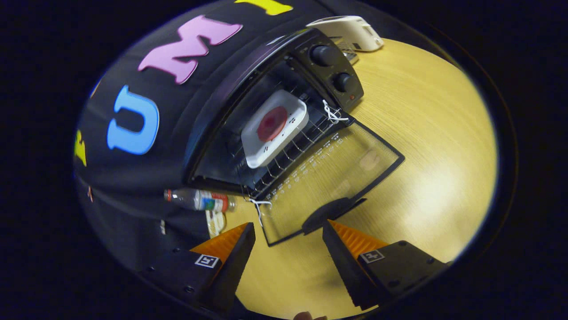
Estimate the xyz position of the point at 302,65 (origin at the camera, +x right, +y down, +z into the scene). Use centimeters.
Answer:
(1.8, -14.1, 14.1)

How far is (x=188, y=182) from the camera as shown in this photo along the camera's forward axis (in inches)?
8.64

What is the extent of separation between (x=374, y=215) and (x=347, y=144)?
143mm

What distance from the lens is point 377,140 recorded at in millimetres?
196

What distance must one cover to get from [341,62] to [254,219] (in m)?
0.41

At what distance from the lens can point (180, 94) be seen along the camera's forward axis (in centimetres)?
35.4

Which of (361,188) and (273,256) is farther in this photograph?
(273,256)

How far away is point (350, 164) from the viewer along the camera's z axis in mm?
216

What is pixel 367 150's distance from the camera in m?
0.20

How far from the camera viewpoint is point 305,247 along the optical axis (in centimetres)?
21.6

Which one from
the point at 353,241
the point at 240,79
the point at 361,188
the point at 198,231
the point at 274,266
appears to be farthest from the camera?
the point at 198,231

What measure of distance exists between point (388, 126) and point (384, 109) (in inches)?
1.63

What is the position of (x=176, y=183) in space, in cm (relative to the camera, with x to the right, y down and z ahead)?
(-58.1, 13.1, 56.8)

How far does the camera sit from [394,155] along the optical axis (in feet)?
0.56

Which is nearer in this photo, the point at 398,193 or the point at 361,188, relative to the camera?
the point at 398,193

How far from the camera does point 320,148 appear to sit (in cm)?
26.7

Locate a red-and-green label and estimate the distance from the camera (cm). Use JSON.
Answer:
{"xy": [198, 199], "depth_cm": 34.3}

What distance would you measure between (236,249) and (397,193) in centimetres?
21.0

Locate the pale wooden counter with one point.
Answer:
[421, 133]
